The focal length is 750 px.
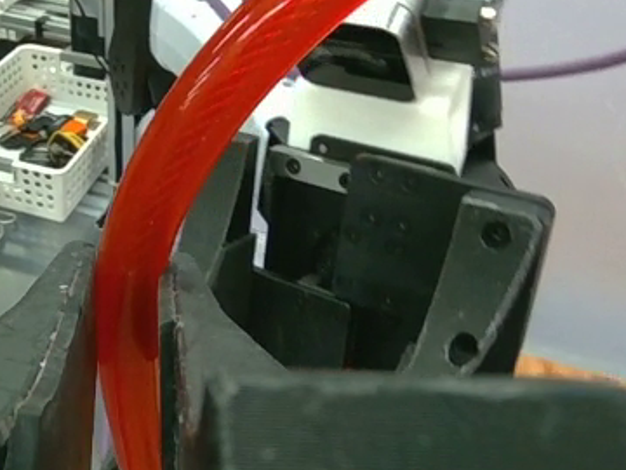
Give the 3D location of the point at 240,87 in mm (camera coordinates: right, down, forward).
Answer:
(-11, -21, 108)

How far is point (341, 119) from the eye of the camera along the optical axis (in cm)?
25.4

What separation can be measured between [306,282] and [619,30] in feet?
1.72

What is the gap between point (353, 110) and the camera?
0.25 metres

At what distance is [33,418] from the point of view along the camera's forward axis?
0.213 ft

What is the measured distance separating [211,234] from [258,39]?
144 millimetres

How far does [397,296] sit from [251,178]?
0.06 metres

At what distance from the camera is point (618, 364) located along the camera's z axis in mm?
881

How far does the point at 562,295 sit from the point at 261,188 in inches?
25.51

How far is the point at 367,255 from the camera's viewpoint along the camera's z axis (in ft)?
0.81

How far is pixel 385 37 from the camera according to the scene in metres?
0.22

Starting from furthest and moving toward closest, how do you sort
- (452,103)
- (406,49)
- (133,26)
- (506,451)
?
(133,26)
(452,103)
(406,49)
(506,451)

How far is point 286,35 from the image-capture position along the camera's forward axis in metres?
0.10

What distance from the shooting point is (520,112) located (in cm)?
74.2

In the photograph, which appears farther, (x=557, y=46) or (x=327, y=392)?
(x=557, y=46)

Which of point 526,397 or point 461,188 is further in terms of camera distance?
point 461,188

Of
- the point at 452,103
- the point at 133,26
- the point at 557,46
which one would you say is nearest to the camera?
the point at 452,103

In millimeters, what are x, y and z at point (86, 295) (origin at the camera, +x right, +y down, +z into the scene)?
(-35, 9, 113)

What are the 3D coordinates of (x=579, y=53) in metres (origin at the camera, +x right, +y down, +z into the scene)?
(0.228, -0.161, 0.697)

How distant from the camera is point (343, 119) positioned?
254mm

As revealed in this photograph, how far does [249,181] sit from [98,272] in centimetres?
12.8

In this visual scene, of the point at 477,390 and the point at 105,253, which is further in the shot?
the point at 105,253

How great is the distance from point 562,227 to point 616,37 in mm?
200
